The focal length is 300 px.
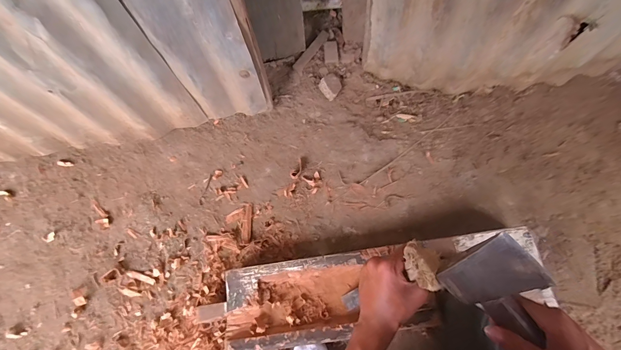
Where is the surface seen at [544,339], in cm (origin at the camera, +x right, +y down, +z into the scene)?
(25.6, 17.9, 33.0)

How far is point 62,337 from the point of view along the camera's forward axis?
1.878ft

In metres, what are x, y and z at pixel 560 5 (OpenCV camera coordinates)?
(0.383, -0.259, 0.463)

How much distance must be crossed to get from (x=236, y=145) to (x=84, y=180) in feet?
1.09

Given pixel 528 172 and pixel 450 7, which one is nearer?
pixel 450 7

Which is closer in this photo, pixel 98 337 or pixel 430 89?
pixel 98 337

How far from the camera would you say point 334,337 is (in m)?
0.49

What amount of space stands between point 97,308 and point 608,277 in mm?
957

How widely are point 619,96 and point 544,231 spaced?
0.37m

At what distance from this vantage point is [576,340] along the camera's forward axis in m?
0.32

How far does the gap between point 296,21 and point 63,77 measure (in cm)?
42.2

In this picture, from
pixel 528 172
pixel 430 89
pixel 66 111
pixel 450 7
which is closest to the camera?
pixel 450 7

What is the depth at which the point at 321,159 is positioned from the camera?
651 mm

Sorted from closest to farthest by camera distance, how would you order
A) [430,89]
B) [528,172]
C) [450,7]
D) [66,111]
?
1. [450,7]
2. [66,111]
3. [528,172]
4. [430,89]

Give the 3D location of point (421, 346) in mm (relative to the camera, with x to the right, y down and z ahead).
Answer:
(203, 315, 556)

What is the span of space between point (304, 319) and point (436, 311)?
0.22 metres

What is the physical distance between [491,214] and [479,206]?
0.03 m

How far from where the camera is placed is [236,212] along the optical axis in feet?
2.06

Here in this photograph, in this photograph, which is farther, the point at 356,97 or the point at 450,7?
the point at 356,97

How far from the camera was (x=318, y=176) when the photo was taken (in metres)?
0.64

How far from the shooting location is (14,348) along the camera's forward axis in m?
0.57

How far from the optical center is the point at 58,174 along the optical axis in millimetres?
655

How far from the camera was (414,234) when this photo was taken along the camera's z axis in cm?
60.3
